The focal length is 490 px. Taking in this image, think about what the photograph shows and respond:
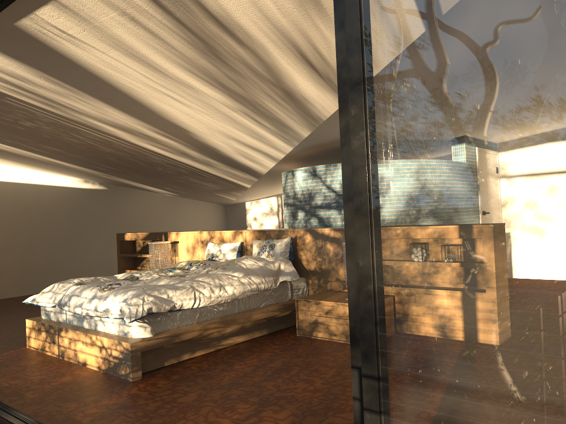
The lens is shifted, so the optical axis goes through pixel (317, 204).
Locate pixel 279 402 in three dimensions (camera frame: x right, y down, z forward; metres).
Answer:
(-0.23, 1.19, 2.95)

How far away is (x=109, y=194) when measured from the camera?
9.35m

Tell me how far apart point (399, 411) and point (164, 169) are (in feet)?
23.1

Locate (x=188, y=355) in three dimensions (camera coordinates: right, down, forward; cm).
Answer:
(-103, 121, 393)

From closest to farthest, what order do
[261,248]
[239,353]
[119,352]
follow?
[119,352] → [239,353] → [261,248]

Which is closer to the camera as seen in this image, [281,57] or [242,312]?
[281,57]

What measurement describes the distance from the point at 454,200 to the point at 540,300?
28cm

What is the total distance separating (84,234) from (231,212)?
3417 mm

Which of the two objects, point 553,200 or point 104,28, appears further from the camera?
point 104,28

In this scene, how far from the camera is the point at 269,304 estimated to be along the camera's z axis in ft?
15.4

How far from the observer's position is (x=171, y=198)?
10.4 metres

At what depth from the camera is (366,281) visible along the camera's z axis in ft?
4.23

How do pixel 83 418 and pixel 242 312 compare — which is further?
pixel 242 312

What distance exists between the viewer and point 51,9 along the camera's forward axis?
300 centimetres

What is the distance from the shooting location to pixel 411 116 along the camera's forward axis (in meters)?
1.21

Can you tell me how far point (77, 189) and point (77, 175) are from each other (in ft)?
1.15

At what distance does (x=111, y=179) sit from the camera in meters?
8.79

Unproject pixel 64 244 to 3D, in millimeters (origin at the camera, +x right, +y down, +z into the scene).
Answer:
(-4470, 702, 8655)

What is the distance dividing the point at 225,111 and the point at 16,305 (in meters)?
4.88

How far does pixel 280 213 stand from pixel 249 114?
582 centimetres

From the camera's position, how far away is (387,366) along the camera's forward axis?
4.14ft

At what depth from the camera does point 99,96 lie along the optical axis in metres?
4.52

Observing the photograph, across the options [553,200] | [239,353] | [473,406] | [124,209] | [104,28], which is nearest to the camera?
[553,200]
